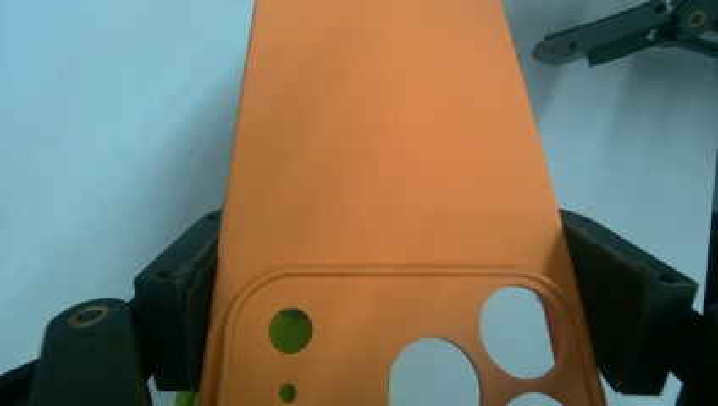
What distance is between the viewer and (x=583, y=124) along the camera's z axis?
0.694ft

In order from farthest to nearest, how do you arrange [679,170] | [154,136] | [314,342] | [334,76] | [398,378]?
[679,170] → [154,136] → [398,378] → [334,76] → [314,342]

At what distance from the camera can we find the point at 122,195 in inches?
6.30

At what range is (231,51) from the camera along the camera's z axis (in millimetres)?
195

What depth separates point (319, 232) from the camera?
70 mm

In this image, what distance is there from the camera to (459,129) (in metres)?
0.08

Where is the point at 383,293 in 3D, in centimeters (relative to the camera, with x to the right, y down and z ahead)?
(0.4, 1.6, 6.6)

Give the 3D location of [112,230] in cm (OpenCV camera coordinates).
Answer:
(-10.4, 1.2, 15.4)

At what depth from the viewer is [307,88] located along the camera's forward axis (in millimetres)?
85

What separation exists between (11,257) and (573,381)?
0.19 metres

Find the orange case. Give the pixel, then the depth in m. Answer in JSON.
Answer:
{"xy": [381, 153], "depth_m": 0.078}

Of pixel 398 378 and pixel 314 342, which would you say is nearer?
pixel 314 342

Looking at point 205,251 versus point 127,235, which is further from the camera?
point 127,235

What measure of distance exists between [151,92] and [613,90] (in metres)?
0.26

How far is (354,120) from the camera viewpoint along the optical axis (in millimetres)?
81

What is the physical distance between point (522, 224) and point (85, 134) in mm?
188

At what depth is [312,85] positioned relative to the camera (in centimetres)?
8.5
